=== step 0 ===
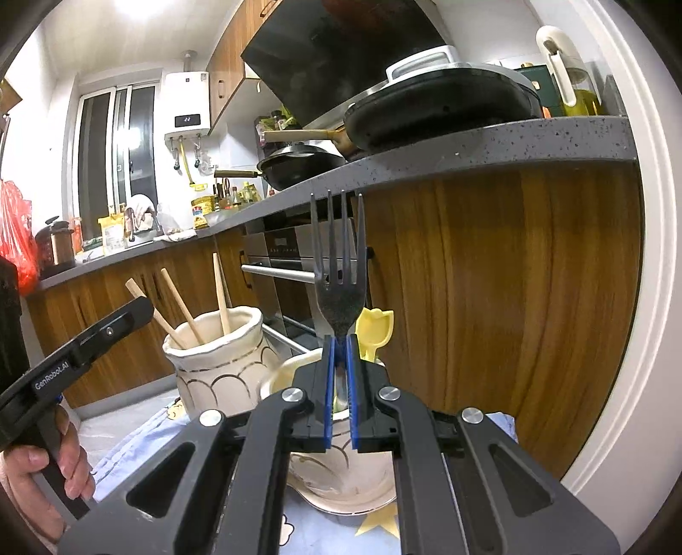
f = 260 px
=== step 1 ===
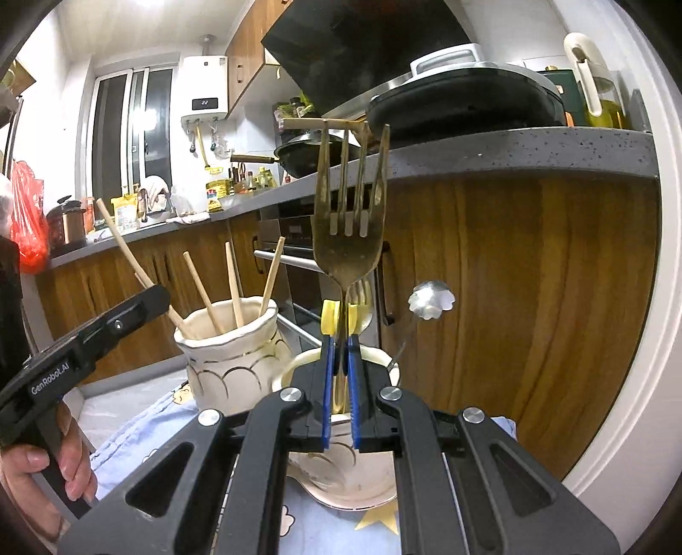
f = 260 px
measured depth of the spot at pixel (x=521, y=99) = 18 cm
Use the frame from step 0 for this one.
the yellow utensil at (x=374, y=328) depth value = 17 cm
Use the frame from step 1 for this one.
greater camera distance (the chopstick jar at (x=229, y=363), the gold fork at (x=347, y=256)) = the chopstick jar
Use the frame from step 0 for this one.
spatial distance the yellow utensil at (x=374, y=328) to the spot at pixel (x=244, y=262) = 90 cm
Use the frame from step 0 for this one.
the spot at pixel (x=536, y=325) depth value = 24 cm
